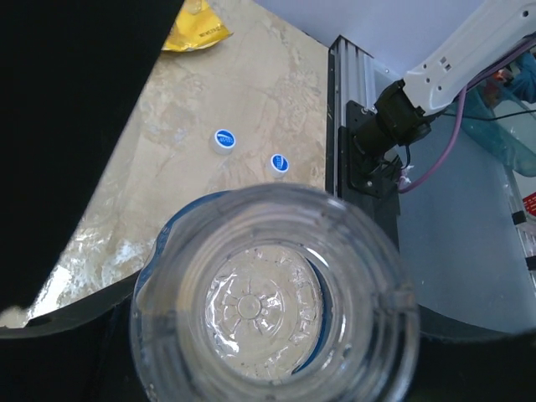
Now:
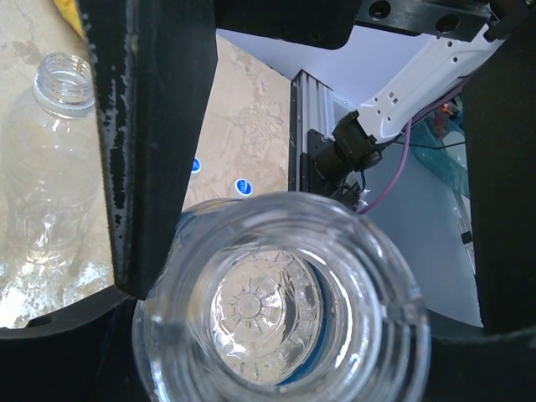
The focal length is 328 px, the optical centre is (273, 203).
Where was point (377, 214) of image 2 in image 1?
[423, 192]
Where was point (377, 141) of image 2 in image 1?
[425, 113]
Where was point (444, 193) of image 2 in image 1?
[493, 168]
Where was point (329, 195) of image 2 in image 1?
[368, 172]
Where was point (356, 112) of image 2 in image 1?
[402, 81]
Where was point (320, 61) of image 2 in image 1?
[360, 25]
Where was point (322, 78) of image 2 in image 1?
[362, 44]
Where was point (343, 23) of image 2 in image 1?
moved
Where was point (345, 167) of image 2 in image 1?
[388, 142]
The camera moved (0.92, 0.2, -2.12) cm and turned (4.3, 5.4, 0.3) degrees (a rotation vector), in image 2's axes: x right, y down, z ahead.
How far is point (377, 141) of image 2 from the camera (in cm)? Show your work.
Same point in image 1: (425, 113)
Lens distortion: small
Without the rotation = (425, 113) rotated by (-4.3, -5.4, -0.3) degrees = (386, 141)
Shift in x = 386 - 377 = 9 px, too small to triangulate
Depth ~ 50.4 cm
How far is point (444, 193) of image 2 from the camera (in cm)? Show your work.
Same point in image 1: (493, 168)
Lens distortion: small
Without the rotation = (493, 168) rotated by (-4.3, -5.4, -0.3) degrees = (450, 193)
Shift in x = 450 - 444 = 6 px, too small to triangulate
Depth ~ 90.8 cm
